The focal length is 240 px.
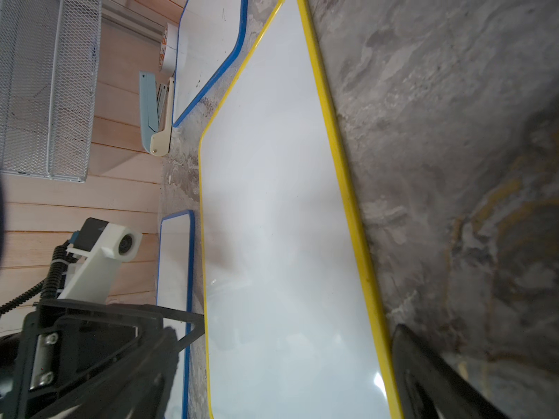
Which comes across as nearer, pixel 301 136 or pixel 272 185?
pixel 301 136

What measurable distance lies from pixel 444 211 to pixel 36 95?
0.608 m

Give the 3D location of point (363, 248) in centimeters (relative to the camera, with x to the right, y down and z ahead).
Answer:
(4.0, 1.7, 11.2)

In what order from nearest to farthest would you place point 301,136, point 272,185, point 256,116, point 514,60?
1. point 514,60
2. point 301,136
3. point 272,185
4. point 256,116

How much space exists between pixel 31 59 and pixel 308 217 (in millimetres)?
563

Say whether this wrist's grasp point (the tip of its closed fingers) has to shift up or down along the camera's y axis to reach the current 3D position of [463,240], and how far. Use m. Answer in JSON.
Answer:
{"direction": "up", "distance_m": 0.039}

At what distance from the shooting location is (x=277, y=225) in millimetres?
171

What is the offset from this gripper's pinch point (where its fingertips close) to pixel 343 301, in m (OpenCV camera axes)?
(0.030, -0.005, 0.025)

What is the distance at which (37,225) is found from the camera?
0.464 meters

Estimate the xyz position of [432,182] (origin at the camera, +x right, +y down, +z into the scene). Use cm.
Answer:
(6.0, -1.0, 9.1)

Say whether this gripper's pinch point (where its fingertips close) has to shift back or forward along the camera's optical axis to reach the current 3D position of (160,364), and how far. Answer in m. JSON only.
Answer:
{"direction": "back", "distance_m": 0.020}

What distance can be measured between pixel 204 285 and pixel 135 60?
20.72 inches

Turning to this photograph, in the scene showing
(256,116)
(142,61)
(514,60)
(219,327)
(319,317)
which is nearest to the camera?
(514,60)

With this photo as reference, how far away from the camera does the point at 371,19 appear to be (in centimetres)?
11.9

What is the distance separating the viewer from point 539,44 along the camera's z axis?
6.9cm

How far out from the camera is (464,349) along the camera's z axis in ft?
0.260

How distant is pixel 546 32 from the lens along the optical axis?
0.068 metres

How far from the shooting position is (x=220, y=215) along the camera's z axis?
0.259 meters

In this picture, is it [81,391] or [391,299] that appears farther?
[81,391]

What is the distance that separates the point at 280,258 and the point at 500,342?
0.117m

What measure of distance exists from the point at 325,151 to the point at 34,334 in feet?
0.664

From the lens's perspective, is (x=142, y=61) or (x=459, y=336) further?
(x=142, y=61)

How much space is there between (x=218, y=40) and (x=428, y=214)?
1.043ft

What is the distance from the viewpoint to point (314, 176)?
0.143 metres

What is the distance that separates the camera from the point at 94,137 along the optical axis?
0.504 metres

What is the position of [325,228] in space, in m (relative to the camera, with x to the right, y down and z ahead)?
(0.026, 0.010, 0.134)

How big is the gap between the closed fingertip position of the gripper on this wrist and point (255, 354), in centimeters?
10.6
